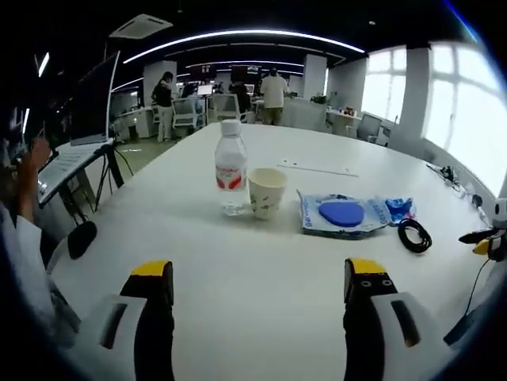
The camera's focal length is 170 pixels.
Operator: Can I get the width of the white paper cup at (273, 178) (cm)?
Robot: That'd be about 5.8 centimeters.
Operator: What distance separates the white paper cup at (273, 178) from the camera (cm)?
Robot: Estimated at 31.2 centimeters.
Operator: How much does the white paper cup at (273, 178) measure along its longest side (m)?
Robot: 0.097 meters.
